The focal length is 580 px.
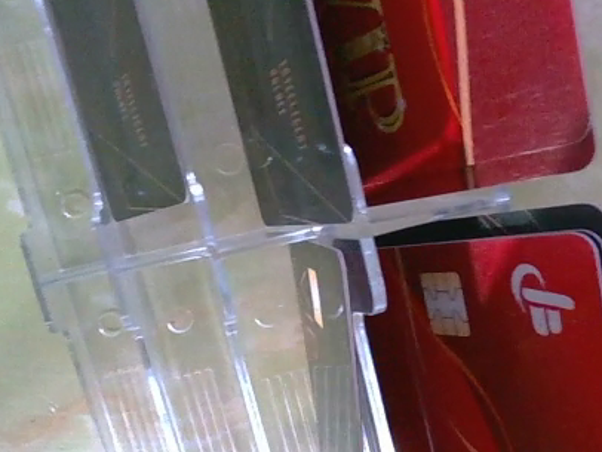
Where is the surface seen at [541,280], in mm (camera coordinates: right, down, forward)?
(34, 8, 78)

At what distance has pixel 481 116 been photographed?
0.08m

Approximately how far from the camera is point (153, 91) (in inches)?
4.56

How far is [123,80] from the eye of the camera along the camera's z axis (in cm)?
12.1

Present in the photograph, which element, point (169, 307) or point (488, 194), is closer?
point (488, 194)

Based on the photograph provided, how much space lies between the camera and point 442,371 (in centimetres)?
9.9

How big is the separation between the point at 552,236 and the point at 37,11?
160 millimetres

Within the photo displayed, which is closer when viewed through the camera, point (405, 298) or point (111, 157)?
point (405, 298)

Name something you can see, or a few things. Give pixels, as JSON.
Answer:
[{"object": "clear rack", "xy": [174, 362]}]

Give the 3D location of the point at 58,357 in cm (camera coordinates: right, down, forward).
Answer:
(-7.4, 4.1, 18.1)

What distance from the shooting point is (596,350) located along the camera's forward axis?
73 millimetres

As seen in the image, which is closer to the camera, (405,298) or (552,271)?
(552,271)

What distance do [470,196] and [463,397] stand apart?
36mm

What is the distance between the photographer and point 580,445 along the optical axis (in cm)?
7.9

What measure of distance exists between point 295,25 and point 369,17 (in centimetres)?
1.2

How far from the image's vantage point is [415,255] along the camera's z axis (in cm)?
9.7

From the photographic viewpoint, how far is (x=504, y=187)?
83 millimetres

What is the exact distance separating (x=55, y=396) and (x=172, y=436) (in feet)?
0.12
